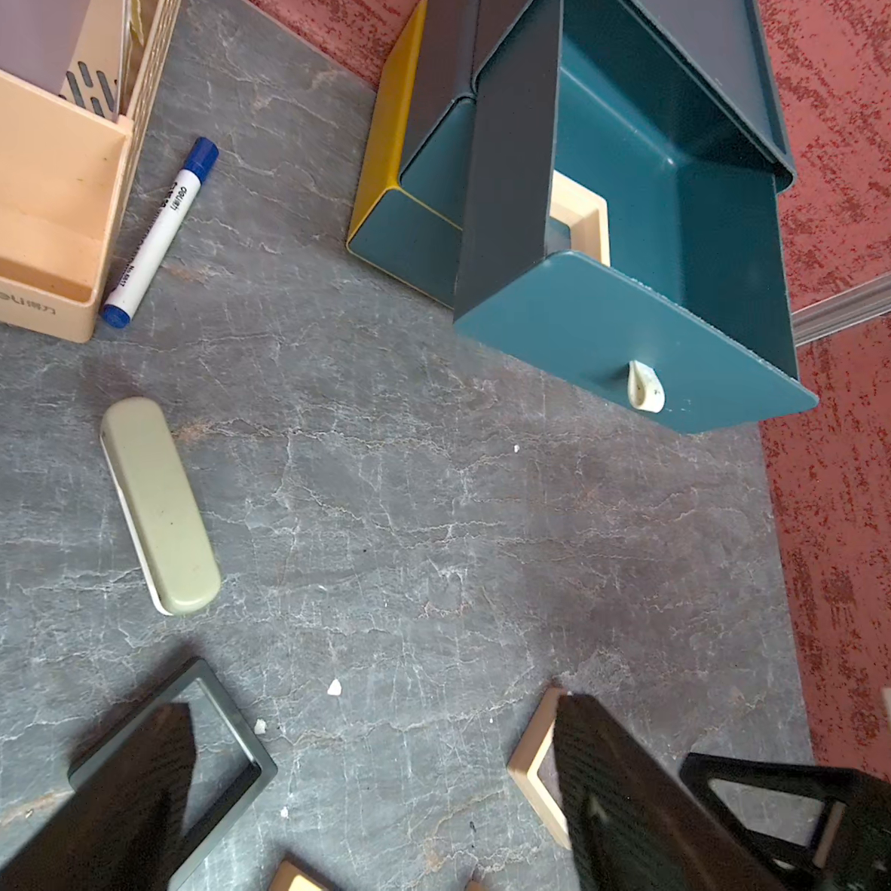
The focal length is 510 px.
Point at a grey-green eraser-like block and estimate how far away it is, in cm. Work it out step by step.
Pixel: (157, 500)
Edge pixels: (124, 400), (194, 611)
Size in pixels = sqrt((194 - 124)^2 + (611 - 400)^2) = 222 px
Actual size ≈ 10.4 cm
Distance from the camera = focal length * actual size / size in pixels = 510 * 10.4 / 222 = 23.9 cm
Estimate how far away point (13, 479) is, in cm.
25.4
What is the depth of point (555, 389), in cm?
49.4
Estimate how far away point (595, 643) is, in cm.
43.3
